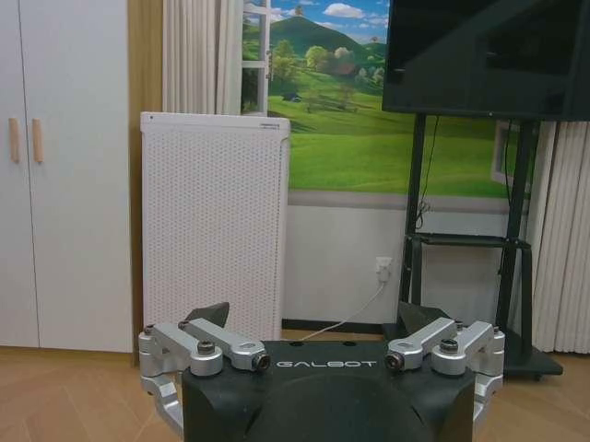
Q: Please give distance of the point at (390, 77) from the point at (225, 254). Report lengths in m.
A: 1.02 m
Q: Give the depth of the point at (405, 93) relative to the camera. Report lengths in m.
A: 1.57 m
Q: What distance separates the point at (225, 254) from the camera (m)?
A: 1.42 m
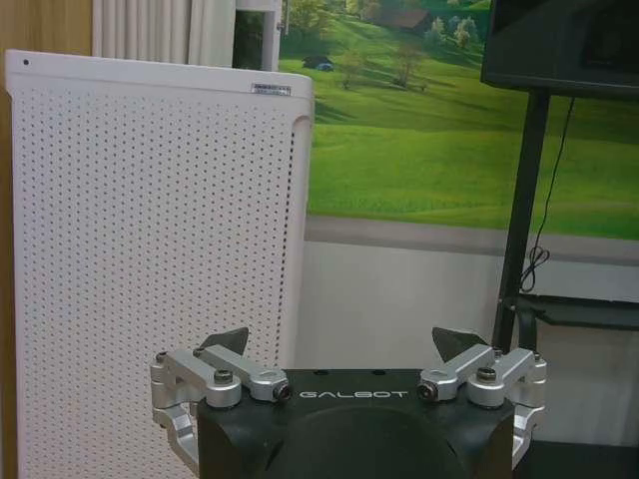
Q: Please give distance of the point at (433, 22) from the point at (168, 19). Report lengths in m.
A: 0.76 m
Q: Give the depth of the point at (613, 391) relative to the camera. Report lengths in m.
A: 1.33 m
Q: What distance separates the point at (450, 211) from the camera (m)?
A: 1.25 m
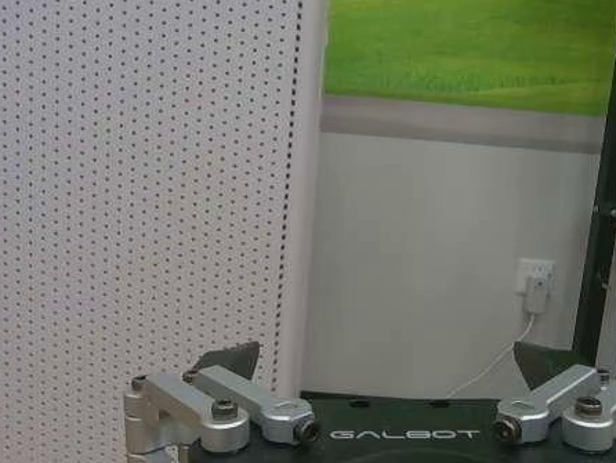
Q: Please give distance of the point at (292, 138) from the point at (149, 241). Report lengths in m.
A: 0.24 m
Q: Give the depth of the point at (482, 21) relative to the camera. Report lengths in m.
A: 1.18 m
Q: What distance separates the point at (430, 300) from the camera (m)?
A: 1.29 m
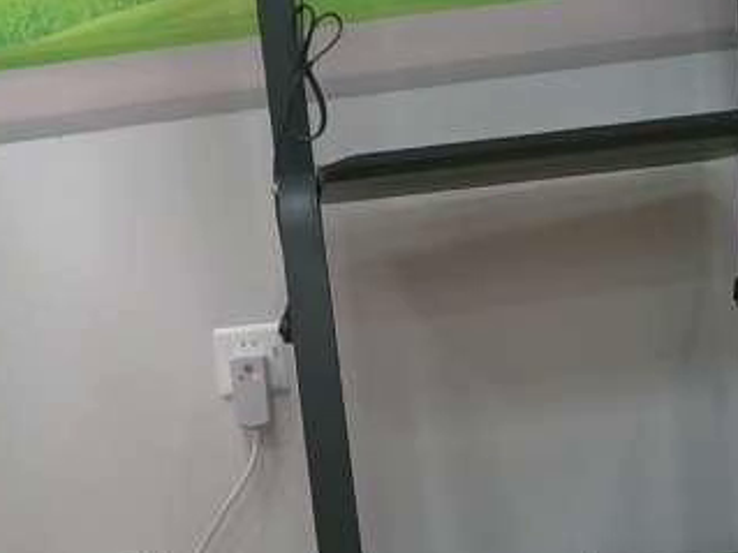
Q: Please give distance of the point at (109, 473) from the point at (38, 38). Report lengths in m.
A: 0.54 m
Q: Give the depth of the point at (641, 355) relative to the camera. Report lengths in m.
A: 1.13 m
Q: What distance separates the point at (33, 371) from the camera (m)?
A: 1.11 m
